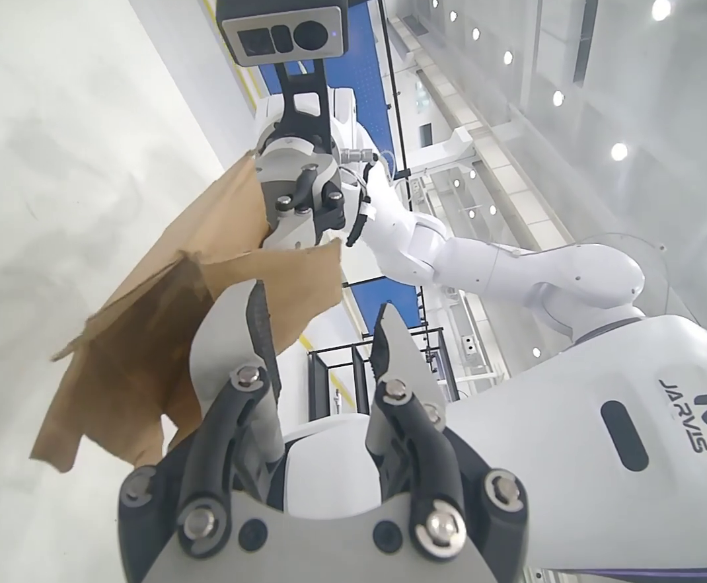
Checking: how far is pixel (x=215, y=103) from my camera right now? Give it in cm. Maybe 198.4 cm.
depth of pixel (x=628, y=211) relative to pixel (x=4, y=80), how much more
Give it in cm. Pixel (x=628, y=211) sits 382.1 cm further back.
In the actual world, pixel (x=527, y=437) is how far from pixel (x=628, y=211)? Give it in cm. Looks like 494.7 cm.
In this picture, how far from the camera is pixel (x=143, y=65)? Give it in cm. 37.7 cm from the camera.
Depth of pixel (x=527, y=437) from the viewer? Give it in cm. Looks like 37.0 cm.
